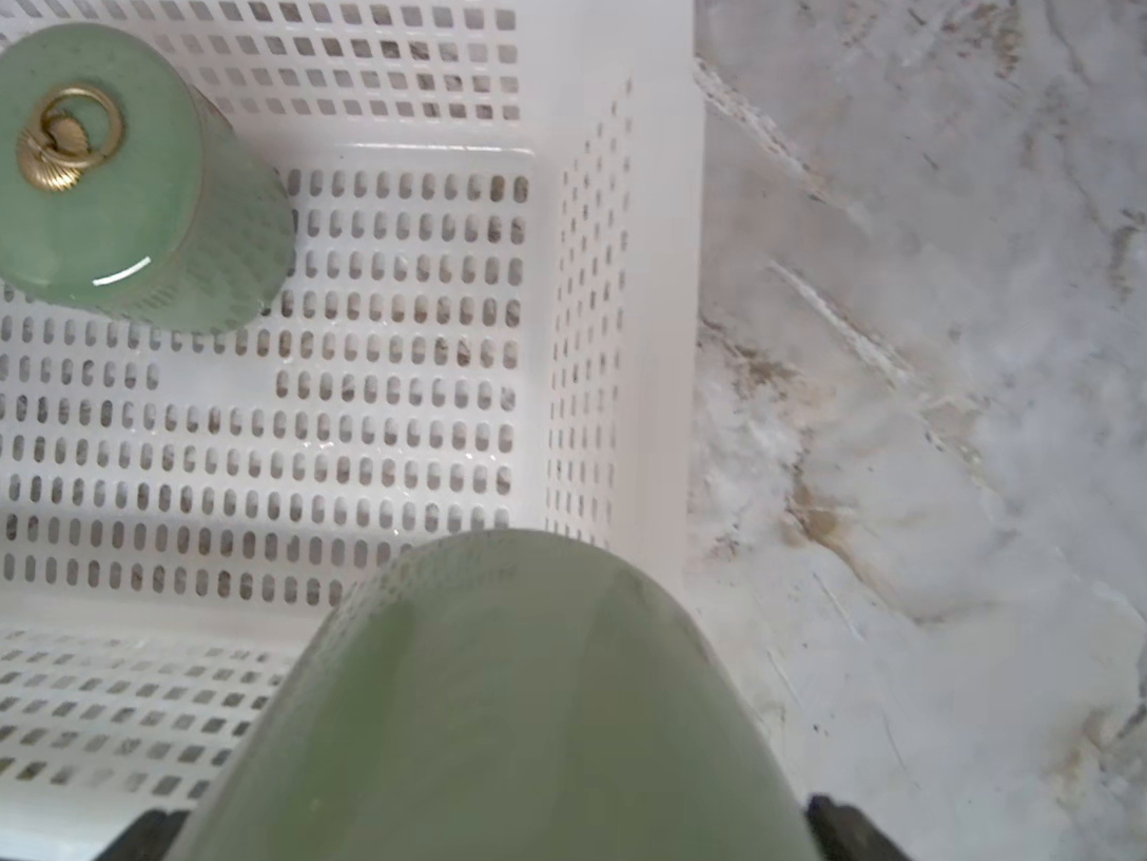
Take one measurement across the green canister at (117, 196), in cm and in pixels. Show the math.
Physical span ~ 7.5 cm
Edge pixels: (26, 294), (208, 100)
Apparent span = sqrt((208 - 26)**2 + (294 - 100)**2) = 266 px
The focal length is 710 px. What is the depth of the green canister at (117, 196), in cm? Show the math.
Depth = focal length * physical span / apparent span = 710 * 7.5 / 266 = 20.0 cm
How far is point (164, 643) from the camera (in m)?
0.284
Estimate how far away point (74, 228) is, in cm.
20.4
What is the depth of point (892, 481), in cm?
27.8
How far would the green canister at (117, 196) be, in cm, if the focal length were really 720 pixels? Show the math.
Depth = focal length * physical span / apparent span = 720 * 7.5 / 266 = 20.3 cm
